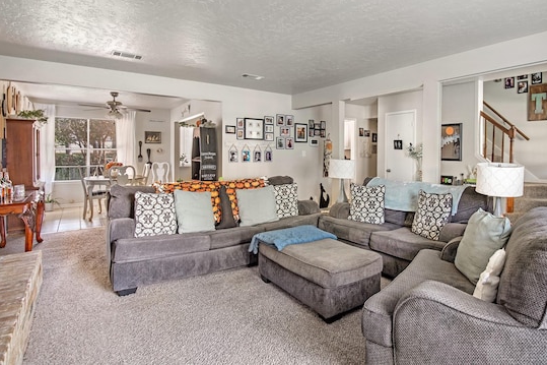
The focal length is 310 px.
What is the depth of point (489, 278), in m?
1.604
